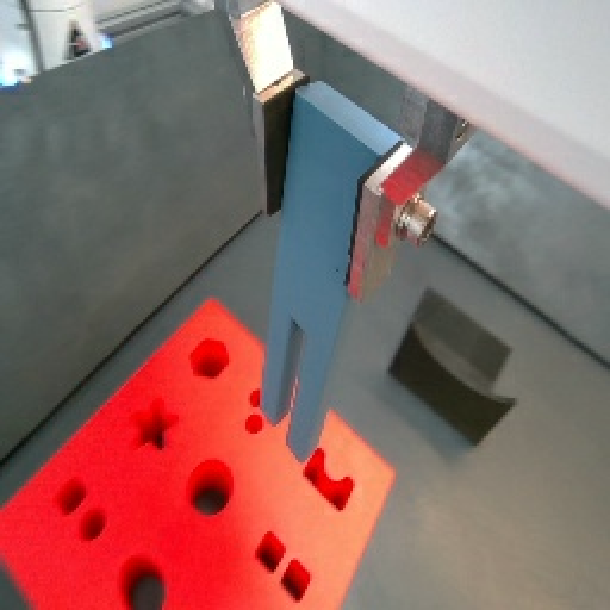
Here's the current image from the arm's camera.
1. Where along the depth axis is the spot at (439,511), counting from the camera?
approx. 37.9cm
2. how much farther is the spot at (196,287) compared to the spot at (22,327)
approx. 12.6cm
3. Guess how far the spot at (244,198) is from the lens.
approx. 52.7cm
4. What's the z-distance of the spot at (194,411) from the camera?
approx. 33.2cm
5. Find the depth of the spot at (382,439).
approx. 40.8cm
